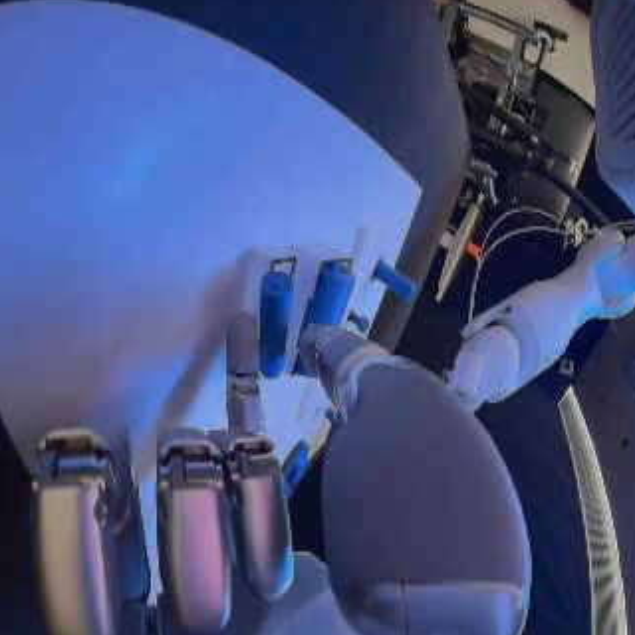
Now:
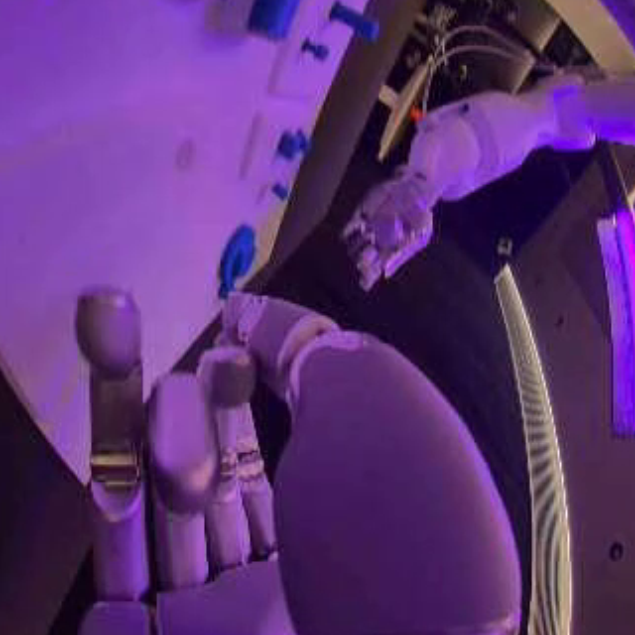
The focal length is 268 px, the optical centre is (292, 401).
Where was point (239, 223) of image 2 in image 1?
[295, 443]
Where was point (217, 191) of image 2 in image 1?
[276, 440]
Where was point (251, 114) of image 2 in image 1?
[303, 384]
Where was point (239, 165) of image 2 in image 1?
[294, 416]
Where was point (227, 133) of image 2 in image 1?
[283, 408]
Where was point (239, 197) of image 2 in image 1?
[295, 430]
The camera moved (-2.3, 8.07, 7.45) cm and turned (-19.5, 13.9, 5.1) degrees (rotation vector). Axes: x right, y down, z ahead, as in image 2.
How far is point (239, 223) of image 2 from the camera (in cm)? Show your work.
In image 1: (295, 443)
Lens distortion: too large to triangulate
Depth ≈ 25.8 cm
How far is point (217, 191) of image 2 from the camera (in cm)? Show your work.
In image 1: (276, 440)
Lens distortion: too large to triangulate
Depth ≈ 18.7 cm
